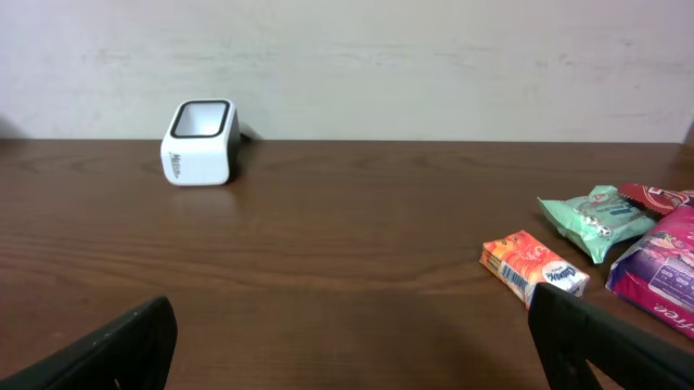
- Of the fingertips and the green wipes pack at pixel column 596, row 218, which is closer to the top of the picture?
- the green wipes pack at pixel column 596, row 218
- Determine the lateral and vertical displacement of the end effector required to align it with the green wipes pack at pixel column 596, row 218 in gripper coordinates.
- right 25.6 centimetres and down 9.9 centimetres
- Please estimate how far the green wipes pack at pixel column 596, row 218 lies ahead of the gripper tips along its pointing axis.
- 24.3 centimetres
